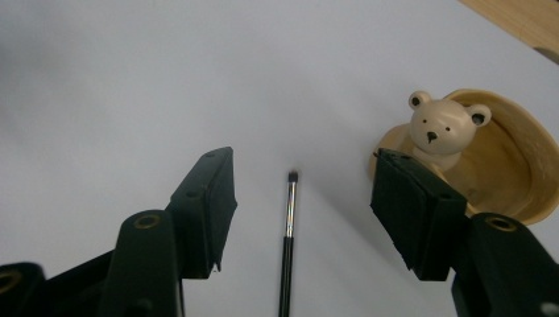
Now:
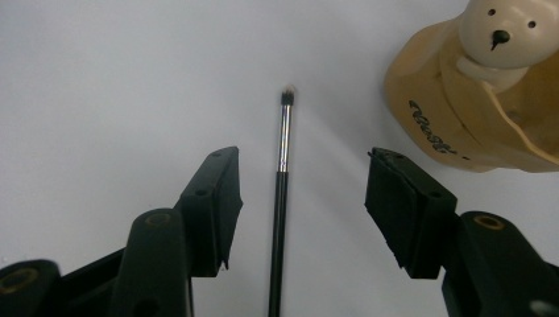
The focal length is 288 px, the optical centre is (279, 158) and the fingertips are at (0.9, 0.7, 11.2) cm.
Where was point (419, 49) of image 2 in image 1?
[391, 142]
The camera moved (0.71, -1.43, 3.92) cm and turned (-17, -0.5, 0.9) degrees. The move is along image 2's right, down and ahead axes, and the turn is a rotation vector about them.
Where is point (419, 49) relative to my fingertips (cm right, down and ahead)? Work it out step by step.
In image 1: (391, 142)
Lens distortion: small
Without the rotation = (391, 142) rotated by (17, 0.5, -0.9) degrees = (400, 50)
Disparity in x = 400 − 419 = -19 px
Pixels from centre = 400 − 279 = 121 px
Depth = (focal length × move right − pixels from centre × move ahead) / disparity = (288 × 0.71 − 121 × 3.92) / (-19) = (204.48 − 474.32) / (-19) = -269.84 / (-19) = 14.2 cm
Right of the camera = (x − centre x) × depth / focal length = (419 − 279) × 14.2 / 288 = 6.9 cm
Down from the camera = (y − centre y) × depth / focal length = (49 − 158) × 14.2 / 288 = -5.4 cm
Offset = (right, down, depth) − fingertips = (6.9, -5.4, 14.2) − (0.9, 0.7, 11.2) = (6.0, -6.1, 3.0) cm
Would the fingertips close on that exact spot? no
